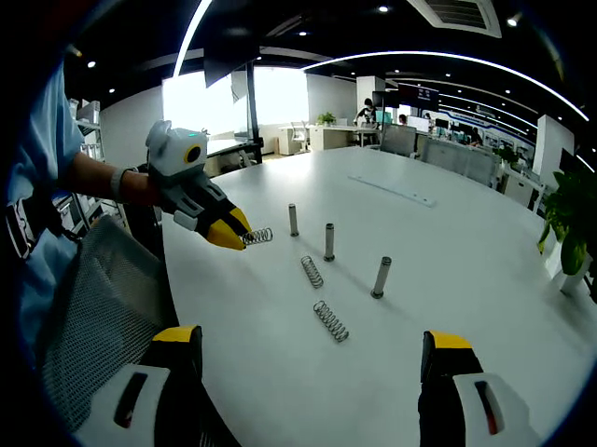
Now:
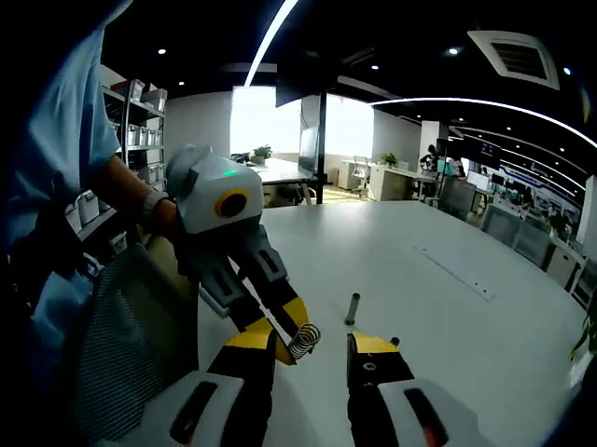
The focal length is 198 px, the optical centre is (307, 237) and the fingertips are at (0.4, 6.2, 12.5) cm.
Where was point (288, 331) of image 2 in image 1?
[238, 229]
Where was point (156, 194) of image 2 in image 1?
[121, 168]
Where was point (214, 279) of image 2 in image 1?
[184, 203]
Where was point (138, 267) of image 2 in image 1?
[114, 233]
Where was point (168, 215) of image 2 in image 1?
[134, 180]
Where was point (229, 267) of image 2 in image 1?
[191, 196]
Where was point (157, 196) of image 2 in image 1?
[122, 169]
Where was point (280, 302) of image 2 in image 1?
[227, 210]
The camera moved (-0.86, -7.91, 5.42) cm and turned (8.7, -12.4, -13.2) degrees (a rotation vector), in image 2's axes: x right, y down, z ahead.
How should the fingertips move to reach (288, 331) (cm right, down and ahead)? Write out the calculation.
Same point in image 1: (238, 229)
Lens distortion: too large to triangulate
Depth by eye ≈ 15.8 cm
Right of the camera ≈ -1.6 cm
Down from the camera ≈ 8.3 cm
Offset = (right, down, depth) - fingertips = (-1.6, 8.3, 15.8) - (0.4, 6.2, 12.5) = (-2.0, 2.1, 3.3) cm
Between the fingers? no
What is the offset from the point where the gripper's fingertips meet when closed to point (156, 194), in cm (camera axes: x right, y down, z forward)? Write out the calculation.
Same point in image 1: (121, 168)
Lens distortion: too large to triangulate
Depth by eye ≈ 18.9 cm
Right of the camera ≈ -18.8 cm
Down from the camera ≈ -5.4 cm
Offset = (right, down, depth) - fingertips = (-18.8, -5.4, 18.9) - (0.4, 6.2, 12.5) = (-19.2, -11.6, 6.4) cm
Between the fingers? no
